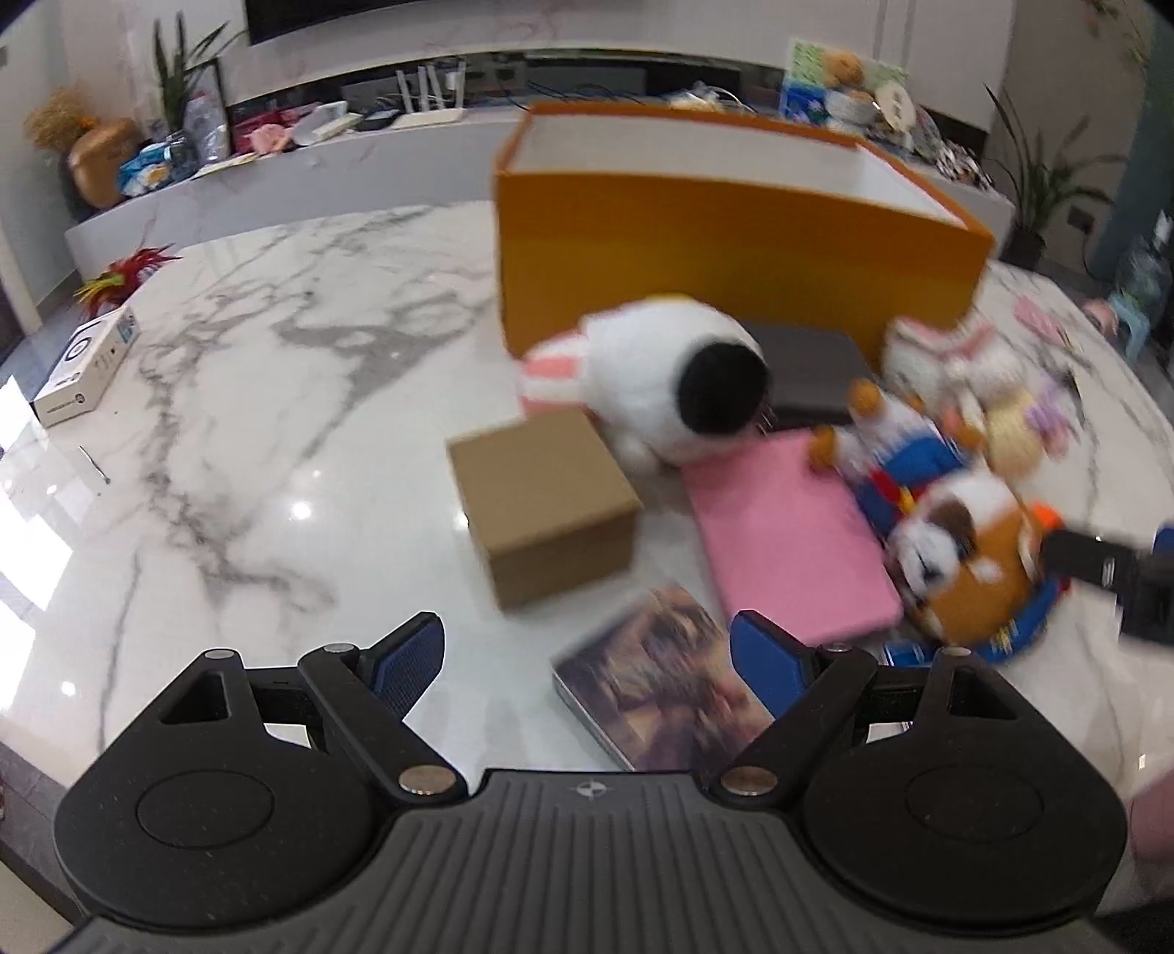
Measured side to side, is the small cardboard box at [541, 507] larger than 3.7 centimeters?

Yes.

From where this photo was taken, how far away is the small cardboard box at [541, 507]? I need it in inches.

Around 7.7 inches.

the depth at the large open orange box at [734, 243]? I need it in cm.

Around 25.7 centimeters.

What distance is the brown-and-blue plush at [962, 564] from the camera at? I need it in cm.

Around 16.3 centimeters.

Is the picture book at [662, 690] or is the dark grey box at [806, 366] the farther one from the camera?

The dark grey box.

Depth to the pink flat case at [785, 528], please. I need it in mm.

Around 215 millimeters.

